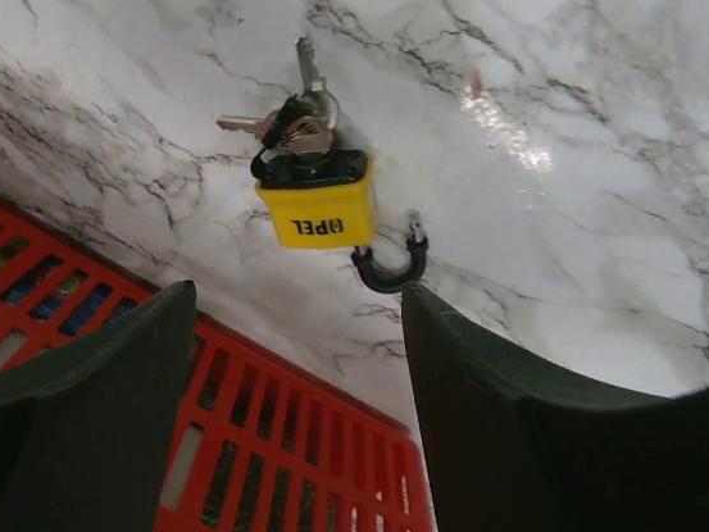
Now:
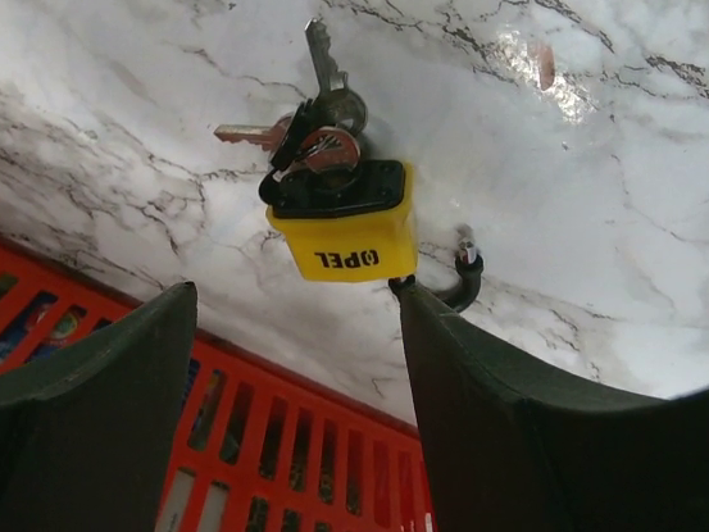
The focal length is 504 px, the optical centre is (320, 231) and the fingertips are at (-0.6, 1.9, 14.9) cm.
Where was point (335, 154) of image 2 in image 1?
[312, 139]
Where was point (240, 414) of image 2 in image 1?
[216, 374]
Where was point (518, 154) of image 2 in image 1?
[456, 150]
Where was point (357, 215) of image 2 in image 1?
[327, 187]
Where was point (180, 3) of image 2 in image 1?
[200, 16]
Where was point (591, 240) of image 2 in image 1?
[514, 227]
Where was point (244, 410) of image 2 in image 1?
[220, 371]
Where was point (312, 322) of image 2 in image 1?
[284, 297]
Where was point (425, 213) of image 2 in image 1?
[383, 198]
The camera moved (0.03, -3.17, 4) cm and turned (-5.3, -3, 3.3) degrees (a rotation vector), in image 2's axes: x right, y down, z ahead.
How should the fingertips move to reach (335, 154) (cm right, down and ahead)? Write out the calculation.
Match in image 1: (312, 139)
Lens distortion: small
Corrected for the turn = (312, 139) rotated by (5.3, 3, -3.3) degrees = (332, 90)
Shift in y = 90 - 154 = -64 px
Pixels from centre = 90 - 231 = -141 px
Depth = (focal length × move down - pixels from centre × move ahead) / shift = (504 × (-3.17) - (-141) × 4) / (-64) = (-1597.68 - (-564)) / (-64) = -1033.68 / (-64) = 16.2 cm
Right of the camera = (x - centre x) × depth / focal length = (335 - 320) × 16.2 / 504 = 0.5 cm
Down from the camera = (y - centre y) × depth / focal length = (154 - 231) × 16.2 / 504 = -2.5 cm
Offset = (right, down, depth) - fingertips = (0.5, -2.5, 16.2) - (-0.6, 1.9, 14.9) = (1.1, -4.4, 1.3) cm
Between the fingers? no
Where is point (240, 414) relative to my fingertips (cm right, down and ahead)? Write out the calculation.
Match in image 1: (216, 374)
Lens distortion: small
Corrected for the turn = (216, 374) rotated by (5.3, 3, -3.3) degrees = (252, 329)
Shift in y = 329 - 414 = -85 px
Pixels from centre = 329 - 231 = 98 px
Depth = (focal length × move down - pixels from centre × move ahead) / shift = (504 × (-3.17) - 98 × 4) / (-85) = (-1597.68 - 392) / (-85) = -1989.68 / (-85) = 23.4 cm
Right of the camera = (x - centre x) × depth / focal length = (240 - 320) × 23.4 / 504 = -3.7 cm
Down from the camera = (y - centre y) × depth / focal length = (414 - 231) × 23.4 / 504 = 8.5 cm
Offset = (right, down, depth) - fingertips = (-3.7, 8.5, 23.4) - (-0.6, 1.9, 14.9) = (-3.1, 6.6, 8.5) cm
Between the fingers? no
